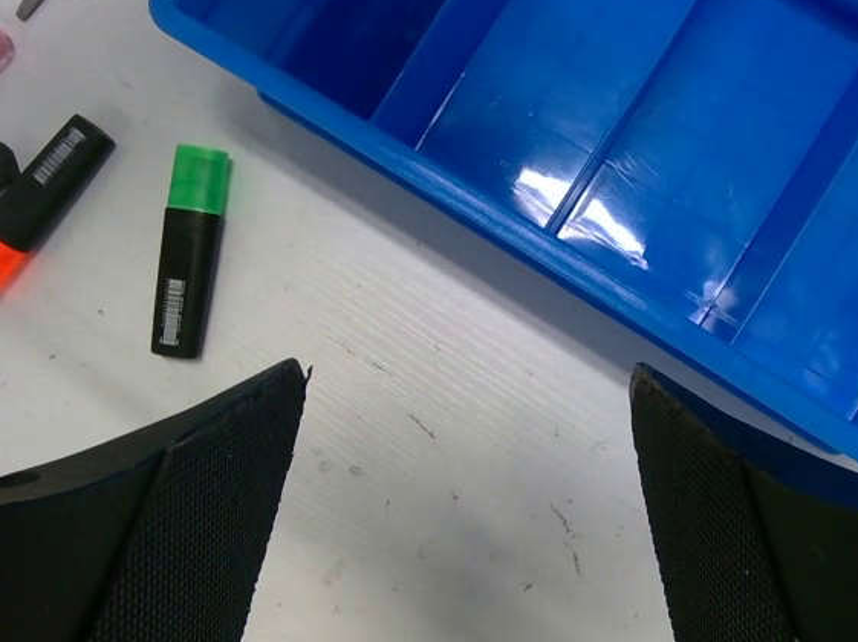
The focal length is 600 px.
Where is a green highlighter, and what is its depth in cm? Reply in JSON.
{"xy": [191, 252], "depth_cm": 29.2}
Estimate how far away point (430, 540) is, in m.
0.290
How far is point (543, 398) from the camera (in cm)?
28.8
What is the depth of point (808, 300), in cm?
27.7
